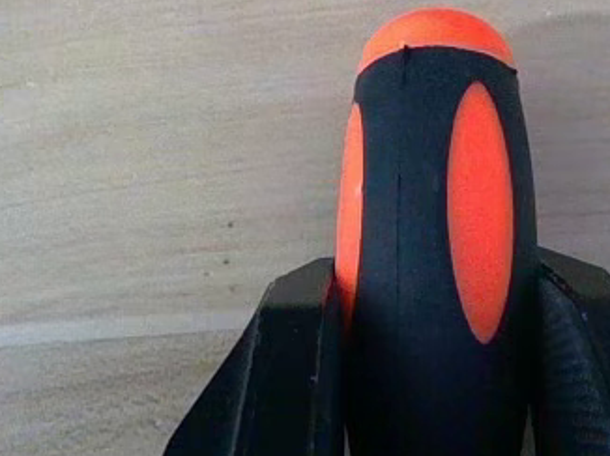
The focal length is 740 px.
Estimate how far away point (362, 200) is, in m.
0.086
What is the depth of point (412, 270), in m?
0.081
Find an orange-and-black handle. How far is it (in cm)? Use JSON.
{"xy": [435, 264], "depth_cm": 8.0}
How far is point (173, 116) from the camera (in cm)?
12.1
